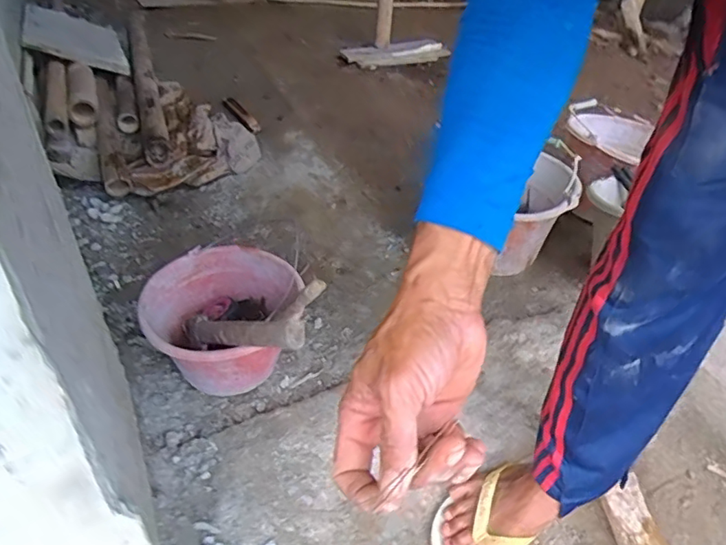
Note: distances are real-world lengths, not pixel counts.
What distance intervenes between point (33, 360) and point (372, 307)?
2.650 ft

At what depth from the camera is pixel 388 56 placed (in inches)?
81.41

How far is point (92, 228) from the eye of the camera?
4.317 ft

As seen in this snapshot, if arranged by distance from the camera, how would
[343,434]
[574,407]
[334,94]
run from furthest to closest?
[334,94], [574,407], [343,434]

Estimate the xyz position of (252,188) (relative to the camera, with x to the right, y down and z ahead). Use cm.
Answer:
(-27.9, -21.3, 138.2)

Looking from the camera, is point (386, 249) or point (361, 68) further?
point (361, 68)

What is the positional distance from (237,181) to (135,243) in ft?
1.012

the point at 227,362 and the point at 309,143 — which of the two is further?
the point at 309,143

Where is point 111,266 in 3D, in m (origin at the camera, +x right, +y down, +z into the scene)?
(-0.546, -0.013, 1.185)

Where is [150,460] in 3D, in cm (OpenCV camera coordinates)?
(-30.5, 27.0, 78.4)

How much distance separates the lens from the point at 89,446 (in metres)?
0.367

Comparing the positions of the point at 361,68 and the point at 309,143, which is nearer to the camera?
the point at 309,143

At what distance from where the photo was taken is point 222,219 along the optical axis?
1324mm

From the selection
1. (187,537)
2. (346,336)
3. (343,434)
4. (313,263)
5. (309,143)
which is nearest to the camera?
(343,434)

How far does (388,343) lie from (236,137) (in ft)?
4.292

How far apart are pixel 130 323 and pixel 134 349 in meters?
0.118

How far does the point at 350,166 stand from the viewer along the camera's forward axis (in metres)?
1.439

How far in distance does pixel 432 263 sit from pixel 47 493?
0.985 feet

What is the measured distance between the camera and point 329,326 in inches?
40.95

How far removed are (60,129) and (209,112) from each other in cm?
39.6

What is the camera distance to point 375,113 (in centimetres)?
175.7

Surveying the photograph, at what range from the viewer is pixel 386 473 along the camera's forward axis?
0.313 meters

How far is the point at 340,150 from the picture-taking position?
149.7 cm
